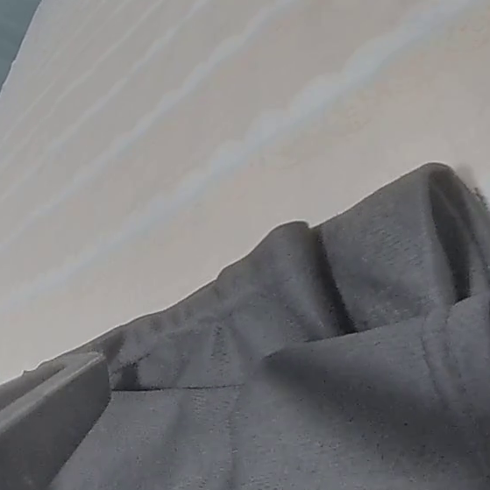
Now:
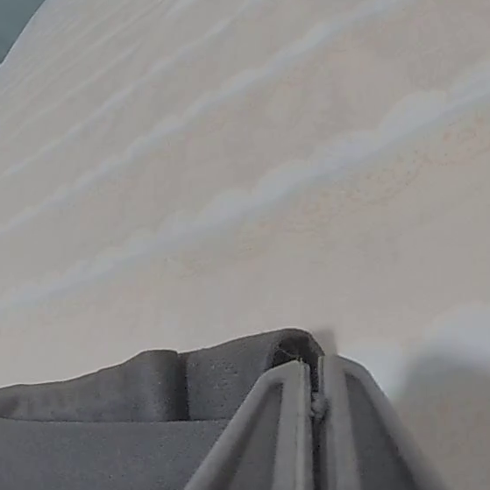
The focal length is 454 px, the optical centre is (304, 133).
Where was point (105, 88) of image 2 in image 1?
[145, 40]
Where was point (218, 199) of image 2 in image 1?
[306, 90]
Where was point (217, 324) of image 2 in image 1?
[337, 198]
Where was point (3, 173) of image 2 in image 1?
[48, 149]
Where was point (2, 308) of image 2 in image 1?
[80, 266]
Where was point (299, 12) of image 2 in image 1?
out of view
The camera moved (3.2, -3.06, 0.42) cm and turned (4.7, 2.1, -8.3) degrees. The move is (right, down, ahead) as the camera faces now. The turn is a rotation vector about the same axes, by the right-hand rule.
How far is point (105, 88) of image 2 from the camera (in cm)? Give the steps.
Same point in image 1: (145, 40)
Lens distortion: too large to triangulate
Depth ≈ 37.0 cm
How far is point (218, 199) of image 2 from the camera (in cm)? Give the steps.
Same point in image 1: (306, 90)
Lens distortion: small
Without the rotation = (306, 90) rotated by (-4.7, -2.1, 8.3) degrees = (293, 127)
Disparity in x = 293 − 218 = 75 px
Pixels from centre = 293 − 304 = -11 px
Depth = (focal length × move right − pixels from centre × move ahead) / disparity = (454 × 3.2 − (-11) × 0.42) / 75 = (1452.8 − (-4.62)) / 75 = 1457.42 / 75 = 19.4 cm
